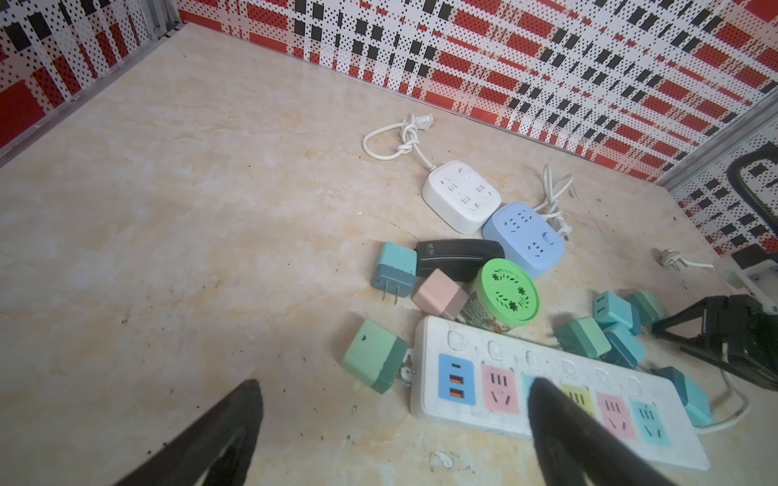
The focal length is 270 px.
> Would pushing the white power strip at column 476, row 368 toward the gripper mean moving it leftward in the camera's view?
Yes.
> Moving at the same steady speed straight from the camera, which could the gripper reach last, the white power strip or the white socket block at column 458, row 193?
The white socket block.
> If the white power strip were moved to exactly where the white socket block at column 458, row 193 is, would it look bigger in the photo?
No.
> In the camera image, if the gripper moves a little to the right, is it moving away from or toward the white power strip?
Toward.
